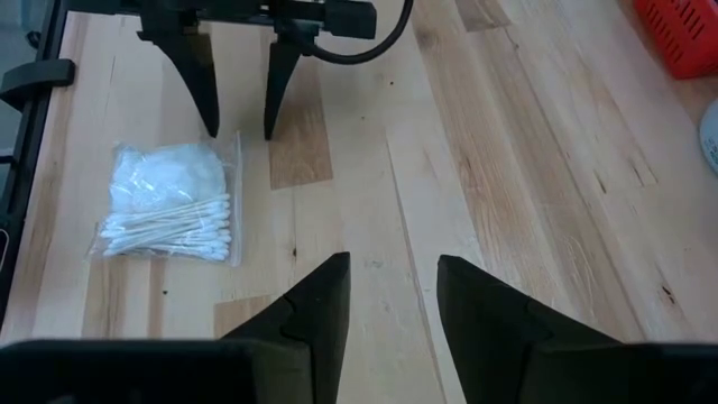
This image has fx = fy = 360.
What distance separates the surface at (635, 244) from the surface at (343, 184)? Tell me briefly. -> 19.5 cm
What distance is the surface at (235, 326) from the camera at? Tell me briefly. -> 22.8 cm or so.
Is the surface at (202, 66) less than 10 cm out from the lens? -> no
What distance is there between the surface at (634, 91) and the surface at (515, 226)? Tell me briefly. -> Around 15.0 cm.
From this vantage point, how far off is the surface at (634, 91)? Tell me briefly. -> Roughly 27.5 cm.
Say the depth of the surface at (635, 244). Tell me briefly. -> It's roughly 23.1 cm from the lens.
